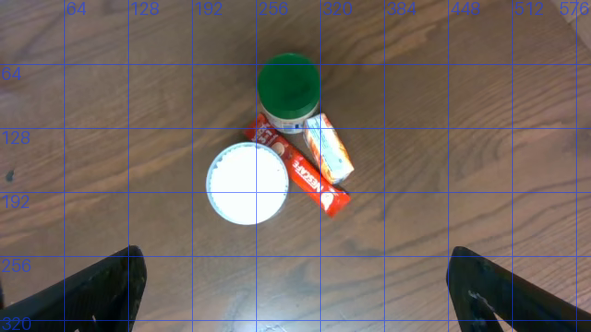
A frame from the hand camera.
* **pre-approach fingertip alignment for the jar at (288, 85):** Left by 1 cm, up by 2 cm
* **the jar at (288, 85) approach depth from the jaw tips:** 24 cm
